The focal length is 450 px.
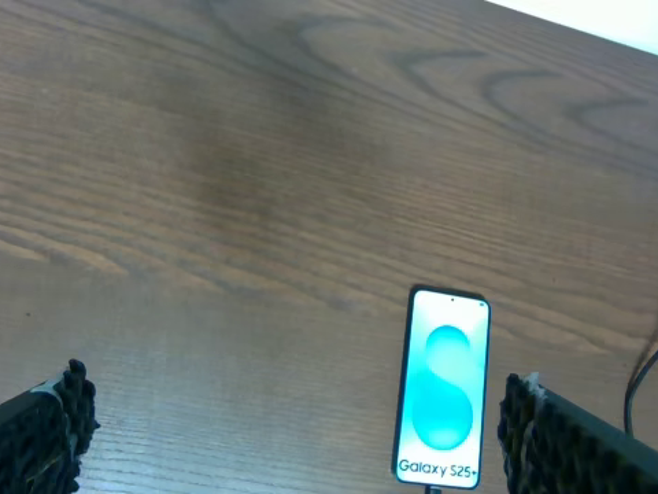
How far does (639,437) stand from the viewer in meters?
0.434

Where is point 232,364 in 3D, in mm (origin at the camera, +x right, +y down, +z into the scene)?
(-76, 92, 345)

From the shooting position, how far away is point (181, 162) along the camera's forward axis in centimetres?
36.4

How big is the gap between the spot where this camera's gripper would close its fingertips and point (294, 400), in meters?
0.274

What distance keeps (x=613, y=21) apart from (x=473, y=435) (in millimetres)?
463

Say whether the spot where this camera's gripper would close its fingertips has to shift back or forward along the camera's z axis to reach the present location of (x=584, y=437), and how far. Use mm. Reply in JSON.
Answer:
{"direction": "back", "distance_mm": 18}

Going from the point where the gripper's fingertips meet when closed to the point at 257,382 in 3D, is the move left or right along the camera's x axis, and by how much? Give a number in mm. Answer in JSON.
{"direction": "left", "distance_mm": 50}

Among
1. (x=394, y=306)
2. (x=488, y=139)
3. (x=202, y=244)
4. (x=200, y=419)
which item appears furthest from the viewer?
(x=488, y=139)

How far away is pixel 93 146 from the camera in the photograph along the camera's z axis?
1.138 ft

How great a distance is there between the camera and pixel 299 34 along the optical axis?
41.7cm

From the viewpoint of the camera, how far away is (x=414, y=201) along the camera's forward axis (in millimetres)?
417

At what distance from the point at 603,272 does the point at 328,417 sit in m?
0.314

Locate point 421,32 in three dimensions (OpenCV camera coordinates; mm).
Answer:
(93, -217, 456)

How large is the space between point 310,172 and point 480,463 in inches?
11.39

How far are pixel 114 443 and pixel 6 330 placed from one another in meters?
0.114

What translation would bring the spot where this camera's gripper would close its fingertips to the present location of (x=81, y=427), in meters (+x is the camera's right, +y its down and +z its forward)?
(-0.048, 0.006, 0.000)

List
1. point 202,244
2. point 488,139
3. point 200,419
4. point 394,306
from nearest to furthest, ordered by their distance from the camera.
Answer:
point 200,419 → point 202,244 → point 394,306 → point 488,139

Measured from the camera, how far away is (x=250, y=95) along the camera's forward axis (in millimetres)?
392

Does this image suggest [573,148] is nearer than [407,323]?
No

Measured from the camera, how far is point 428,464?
1.216 ft

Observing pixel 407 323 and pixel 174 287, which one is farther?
pixel 407 323

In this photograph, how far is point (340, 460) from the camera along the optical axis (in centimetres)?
35.4

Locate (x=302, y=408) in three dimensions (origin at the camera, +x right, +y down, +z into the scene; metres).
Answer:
(-0.022, 0.128, 0.354)

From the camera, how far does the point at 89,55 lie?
35.9 cm

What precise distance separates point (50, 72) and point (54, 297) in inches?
7.26

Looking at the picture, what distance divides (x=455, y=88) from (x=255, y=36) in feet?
0.667
